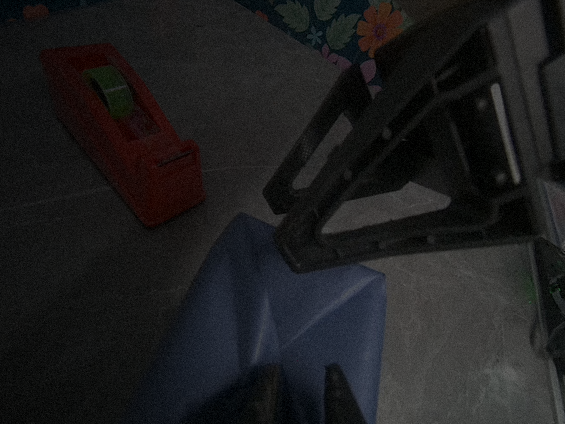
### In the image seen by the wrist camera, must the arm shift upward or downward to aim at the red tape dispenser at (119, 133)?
up

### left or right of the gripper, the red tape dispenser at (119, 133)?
left

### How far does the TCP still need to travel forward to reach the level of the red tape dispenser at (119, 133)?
around 17.6 cm

